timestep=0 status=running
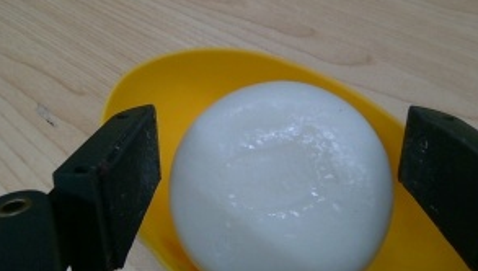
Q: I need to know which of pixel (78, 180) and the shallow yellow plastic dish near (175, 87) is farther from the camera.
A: the shallow yellow plastic dish near (175, 87)
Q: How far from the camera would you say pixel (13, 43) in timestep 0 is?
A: 20.7 cm
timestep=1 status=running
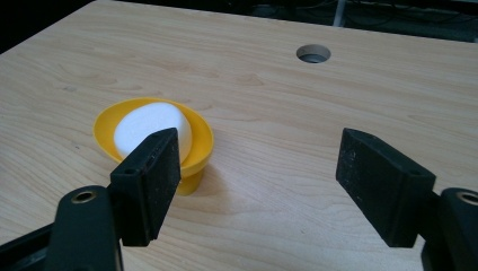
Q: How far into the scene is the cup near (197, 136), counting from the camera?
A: 22.7 cm
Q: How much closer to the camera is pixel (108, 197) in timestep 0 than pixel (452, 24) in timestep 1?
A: 155.0 cm
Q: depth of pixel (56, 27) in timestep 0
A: 20.8 cm
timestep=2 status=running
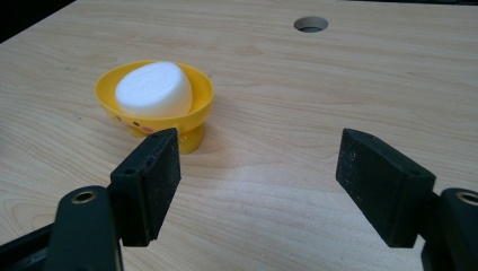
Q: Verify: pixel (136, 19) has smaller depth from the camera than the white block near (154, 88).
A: no
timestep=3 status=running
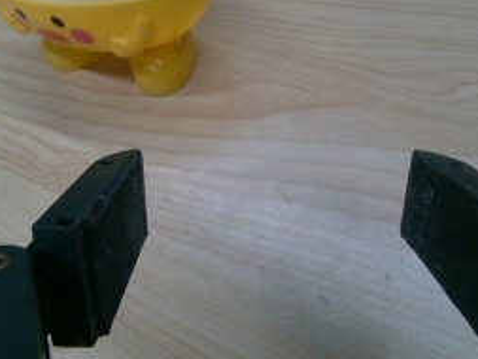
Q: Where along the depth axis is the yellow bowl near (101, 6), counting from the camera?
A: 15.1 cm
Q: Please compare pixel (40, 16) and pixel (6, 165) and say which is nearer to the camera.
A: pixel (40, 16)
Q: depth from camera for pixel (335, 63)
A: 19.5 cm
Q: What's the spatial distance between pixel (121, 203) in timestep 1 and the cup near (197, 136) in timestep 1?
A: 16.0 cm
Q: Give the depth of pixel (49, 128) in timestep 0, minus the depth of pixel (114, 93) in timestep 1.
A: -16.5 cm
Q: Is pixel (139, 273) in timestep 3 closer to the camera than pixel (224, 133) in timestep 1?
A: yes
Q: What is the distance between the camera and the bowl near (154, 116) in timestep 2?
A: 20.3 cm
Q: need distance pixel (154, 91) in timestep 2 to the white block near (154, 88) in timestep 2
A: 0.4 cm
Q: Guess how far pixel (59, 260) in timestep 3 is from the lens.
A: 7.0 cm
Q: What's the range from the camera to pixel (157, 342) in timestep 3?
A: 13.9 cm
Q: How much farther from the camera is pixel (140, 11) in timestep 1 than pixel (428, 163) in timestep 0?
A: 42.6 cm
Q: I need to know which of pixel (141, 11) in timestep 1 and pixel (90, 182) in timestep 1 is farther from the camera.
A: pixel (141, 11) in timestep 1
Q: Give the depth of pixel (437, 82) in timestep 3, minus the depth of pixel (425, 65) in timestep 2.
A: -9.8 cm
